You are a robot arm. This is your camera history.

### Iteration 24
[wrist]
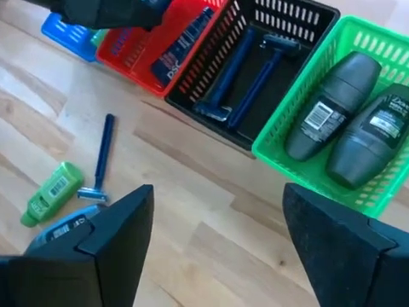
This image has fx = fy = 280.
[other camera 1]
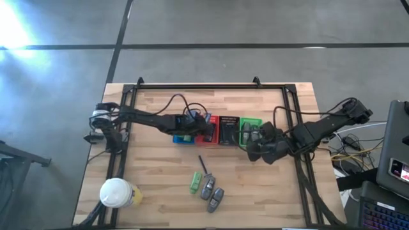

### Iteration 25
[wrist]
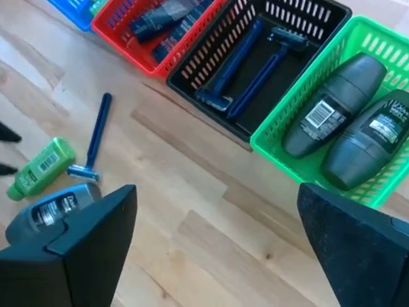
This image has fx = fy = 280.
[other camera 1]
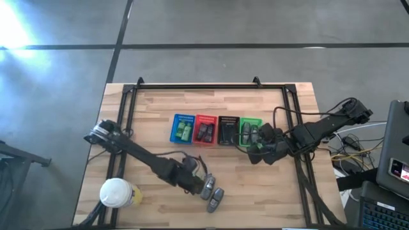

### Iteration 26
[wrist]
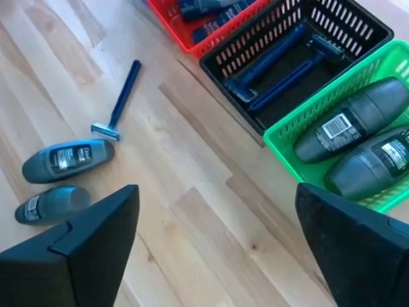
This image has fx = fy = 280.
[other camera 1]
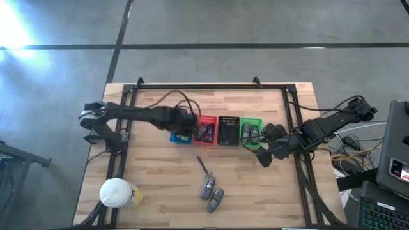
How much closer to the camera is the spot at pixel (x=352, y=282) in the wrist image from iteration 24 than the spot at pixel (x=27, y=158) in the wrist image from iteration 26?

32.9 cm

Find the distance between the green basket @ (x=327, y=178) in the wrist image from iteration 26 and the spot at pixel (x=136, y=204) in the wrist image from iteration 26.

21.2 cm

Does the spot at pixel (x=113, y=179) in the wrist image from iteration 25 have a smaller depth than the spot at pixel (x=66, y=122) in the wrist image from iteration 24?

Yep

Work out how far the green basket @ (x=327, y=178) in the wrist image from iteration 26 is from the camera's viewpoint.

26.2 cm

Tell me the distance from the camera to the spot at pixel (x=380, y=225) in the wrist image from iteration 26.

7.2 cm

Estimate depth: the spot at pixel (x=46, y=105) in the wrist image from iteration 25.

38.8 cm

